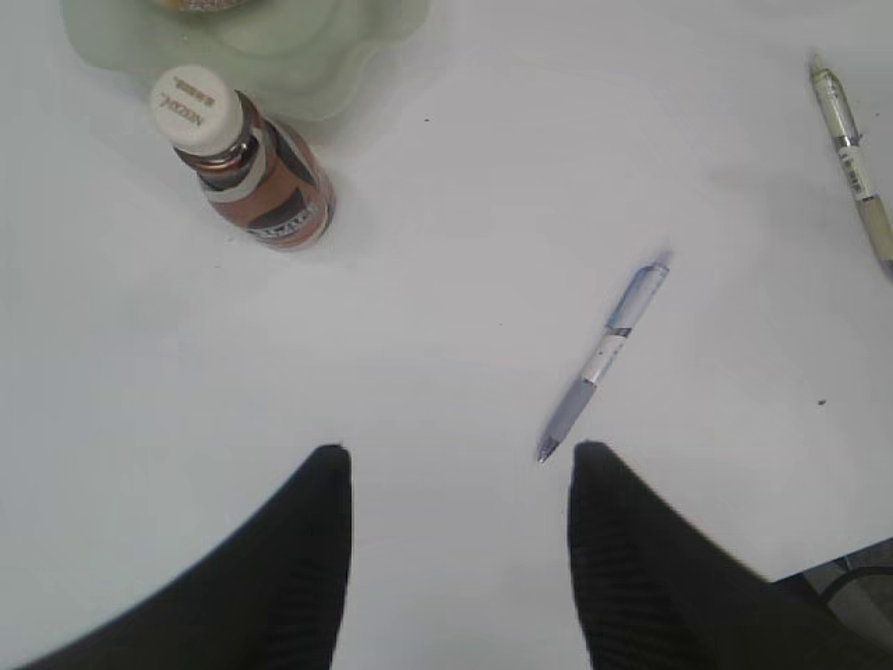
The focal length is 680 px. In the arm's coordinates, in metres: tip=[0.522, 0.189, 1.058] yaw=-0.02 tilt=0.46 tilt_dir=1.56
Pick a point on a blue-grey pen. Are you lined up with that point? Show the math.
Blue-grey pen: at (607, 356)
Spot straight below the gripper: (456, 409)
Gap right in the picture ~ 0.089 m
Gap up in the picture ~ 0.032 m
Picture right, in the arm's axes = (cos(yaw), sin(yaw)) = (cos(-0.02), sin(-0.02)) = (1.000, -0.020)
Picture up, in the arm's axes = (-sin(yaw), cos(yaw)) = (0.020, 1.000)
Move = gap right * picture right + gap up * picture up = 0.089 * (1.000, -0.020) + 0.032 * (0.020, 1.000) = (0.090, 0.030) m
New position = tip + move = (0.522, 0.189) + (0.090, 0.030) = (0.612, 0.219) m
Distance to move = sqrt(0.090**2 + 0.030**2) = 0.095 m
Lined up (within 0.02 m)? 0.095 >= 0.02, so no
